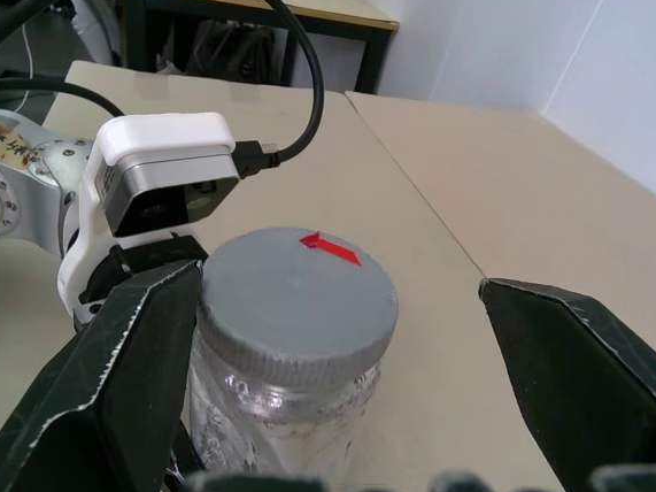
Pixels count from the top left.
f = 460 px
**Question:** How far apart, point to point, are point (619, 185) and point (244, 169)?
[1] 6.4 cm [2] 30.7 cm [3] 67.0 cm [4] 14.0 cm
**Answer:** [3] 67.0 cm

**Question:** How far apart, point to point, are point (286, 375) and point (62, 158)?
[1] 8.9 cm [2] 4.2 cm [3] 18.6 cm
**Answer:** [3] 18.6 cm

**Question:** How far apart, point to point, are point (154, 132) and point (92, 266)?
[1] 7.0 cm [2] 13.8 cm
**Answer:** [1] 7.0 cm

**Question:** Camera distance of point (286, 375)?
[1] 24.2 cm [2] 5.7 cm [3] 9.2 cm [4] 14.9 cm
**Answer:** [3] 9.2 cm

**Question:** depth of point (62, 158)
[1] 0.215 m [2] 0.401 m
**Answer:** [1] 0.215 m

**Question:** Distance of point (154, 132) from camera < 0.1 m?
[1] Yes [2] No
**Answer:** [2] No

